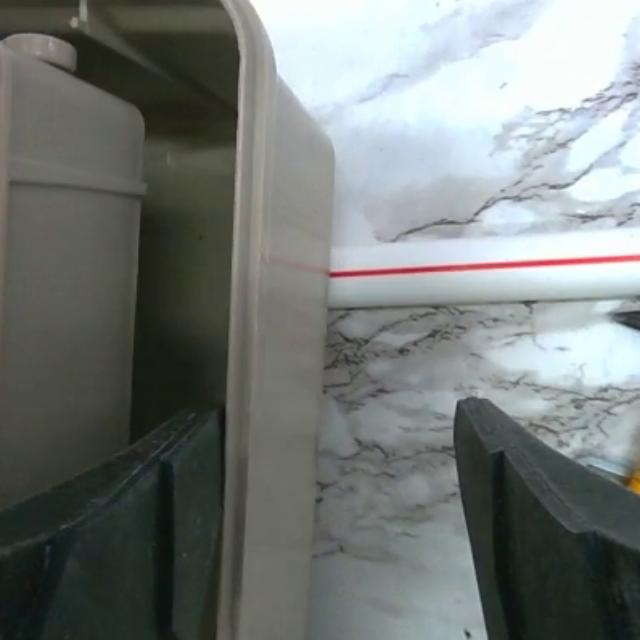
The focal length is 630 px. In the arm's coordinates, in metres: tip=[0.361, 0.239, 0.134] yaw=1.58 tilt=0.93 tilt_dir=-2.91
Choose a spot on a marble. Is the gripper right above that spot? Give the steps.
Marble: at (500, 89)
Where the gripper would land: (433, 386)
Offset right in the image ≈ 0.030 m
Offset up in the image ≈ 0.119 m
Image right, in the arm's axes = (cos(yaw), sin(yaw)) = (cos(1.58), sin(1.58)) = (-0.009, 1.000)
Image up, in the arm's axes = (-sin(yaw), cos(yaw)) = (-1.000, -0.009)
Move = offset right * image right + offset up * image up = 0.030 * (-0.009, 1.000) + 0.119 * (-1.000, -0.009) = (-0.119, 0.029) m
Target = tip + move = (0.361, 0.239) + (-0.119, 0.029) = (0.242, 0.268) m
Distance to move = sqrt((-0.119)^2 + 0.029^2) = 0.122 m
Lined up (within 0.02 m)? 0.122 >= 0.02, so no
